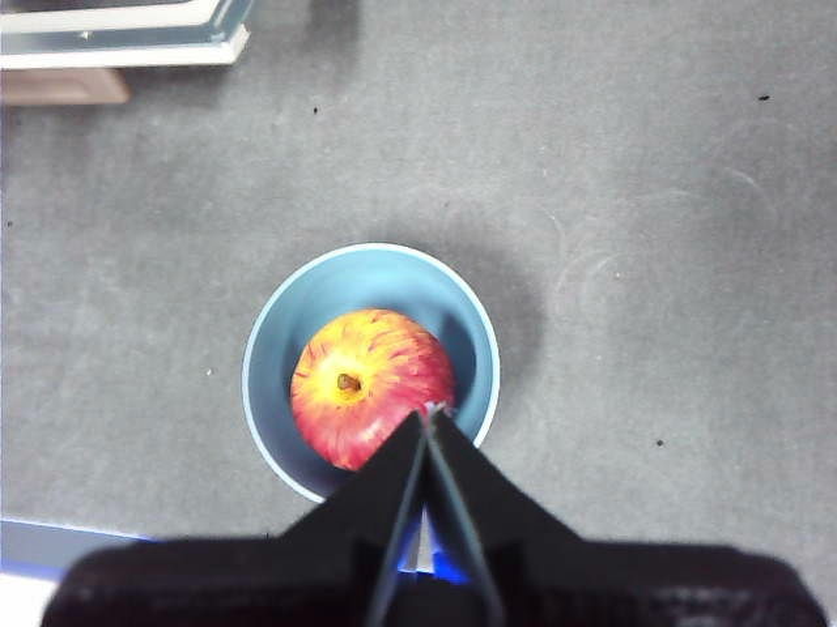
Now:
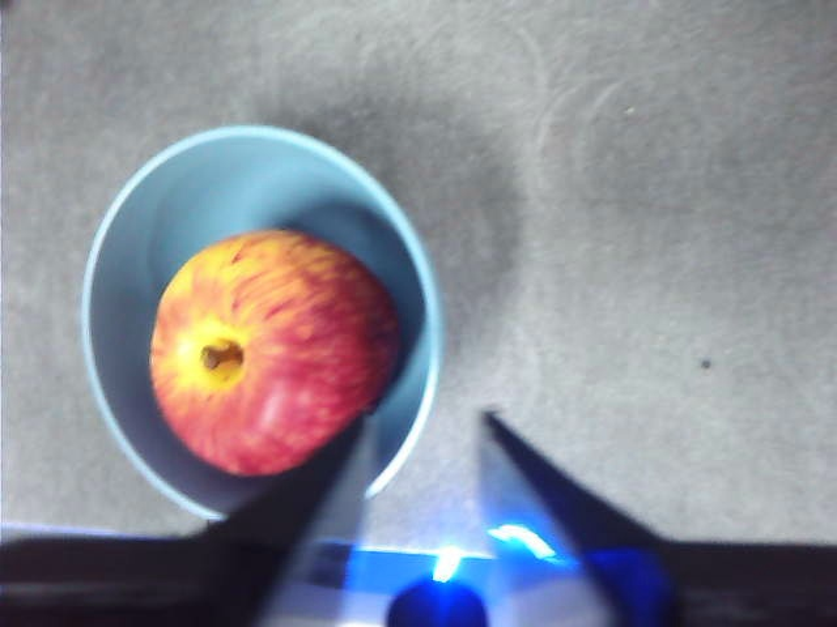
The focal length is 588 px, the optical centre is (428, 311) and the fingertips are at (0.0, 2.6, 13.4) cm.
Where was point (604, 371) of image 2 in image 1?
[591, 441]
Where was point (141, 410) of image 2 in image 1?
[273, 426]
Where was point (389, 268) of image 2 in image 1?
[453, 350]
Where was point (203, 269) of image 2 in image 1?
[351, 324]
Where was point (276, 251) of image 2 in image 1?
[397, 320]
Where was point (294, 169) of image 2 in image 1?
[402, 276]
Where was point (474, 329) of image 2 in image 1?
[502, 402]
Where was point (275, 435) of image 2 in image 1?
[383, 434]
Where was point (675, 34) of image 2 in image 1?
[647, 234]
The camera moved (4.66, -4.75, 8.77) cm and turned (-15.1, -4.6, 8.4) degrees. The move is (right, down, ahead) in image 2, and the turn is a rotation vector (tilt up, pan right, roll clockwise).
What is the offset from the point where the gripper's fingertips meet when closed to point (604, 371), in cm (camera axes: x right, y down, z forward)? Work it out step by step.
In image 1: (591, 441)
Lens distortion: small
With the camera's turn undone = (591, 441) rotated by (15.1, 4.6, -8.4) degrees = (646, 257)
Disparity in y = 257 - 371 = -114 px
Pixels from centre = 257 - 311 = -54 px
Depth = (focal length * move down - pixels from centre * move ahead) / disparity = (588 * (-4.75) - (-54) * 8.77) / (-114) = (-2793 - (-473.58)) / (-114) = -2319.42 / (-114) = 20.3 cm
Right of the camera = (x - centre x) * depth / focal length = (604 - 428) * 20.3 / 588 = 6.1 cm
Down from the camera = (y - centre y) * depth / focal length = (371 - 311) * 20.3 / 588 = 2.1 cm
From the fingertips = (right, down, depth) - fingertips = (6.1, 2.1, 20.3) - (0.0, 2.6, 13.4) = (6.1, -0.5, 6.9) cm
Would closing now pinch that exact spot? no
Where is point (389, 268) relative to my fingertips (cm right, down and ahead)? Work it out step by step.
In image 1: (453, 350)
Lens distortion: small
With the camera's turn undone = (453, 350) rotated by (15.1, 4.6, -8.4) degrees = (496, 186)
Disparity in x = 496 - 389 = 107 px
Pixels from centre = 496 - 428 = 68 px
Depth = (focal length * move right - pixels from centre * move ahead) / disparity = (588 * 4.66 - 68 * 8.77) / 107 = (2740.08 - 596.36) / 107 = 2143.72 / 107 = 20.0 cm
Right of the camera = (x - centre x) * depth / focal length = (389 - 428) * 20.0 / 588 = -1.3 cm
Down from the camera = (y - centre y) * depth / focal length = (268 - 311) * 20.0 / 588 = -1.5 cm
From the fingertips = (right, down, depth) - fingertips = (-1.3, -1.5, 20.0) - (0.0, 2.6, 13.4) = (-1.3, -4.1, 6.6) cm
Would closing now pinch that exact spot? no
